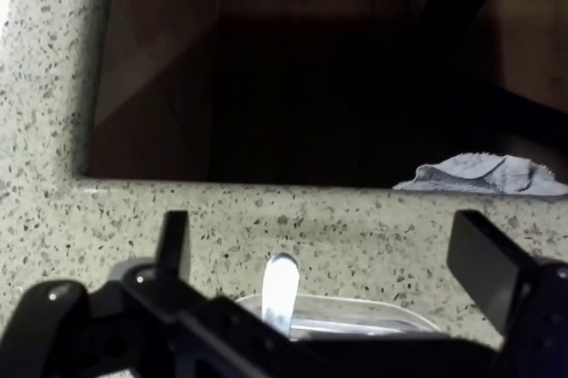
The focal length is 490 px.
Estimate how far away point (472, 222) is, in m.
0.148
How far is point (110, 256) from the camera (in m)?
0.279
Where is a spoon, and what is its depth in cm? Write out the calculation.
Position in the image: (280, 292)
Opposite edges: (262, 290), (296, 296)
Apparent size = √((296 − 262)² + (296 − 290)²) = 35 px
Physical size ≈ 1.4 cm
Distance from the camera = focal length × physical size ÷ apparent size = 490 × 1.4 ÷ 35 = 19.6 cm
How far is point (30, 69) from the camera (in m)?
0.310
